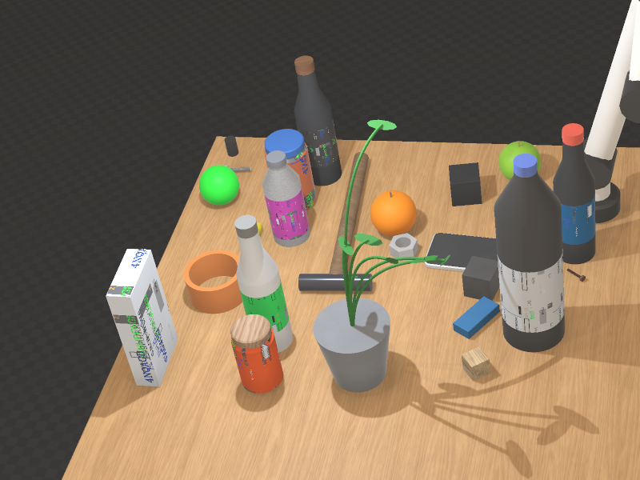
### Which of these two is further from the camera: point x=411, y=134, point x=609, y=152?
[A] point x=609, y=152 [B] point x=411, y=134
B

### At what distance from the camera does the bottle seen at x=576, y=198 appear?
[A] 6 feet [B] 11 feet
A

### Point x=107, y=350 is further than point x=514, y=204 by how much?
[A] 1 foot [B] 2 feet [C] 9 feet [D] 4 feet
D

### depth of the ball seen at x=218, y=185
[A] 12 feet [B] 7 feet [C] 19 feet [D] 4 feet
B

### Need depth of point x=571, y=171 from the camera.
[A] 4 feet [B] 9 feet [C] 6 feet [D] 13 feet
C

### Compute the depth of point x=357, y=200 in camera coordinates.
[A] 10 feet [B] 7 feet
B

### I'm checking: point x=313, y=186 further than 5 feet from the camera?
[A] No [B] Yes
B

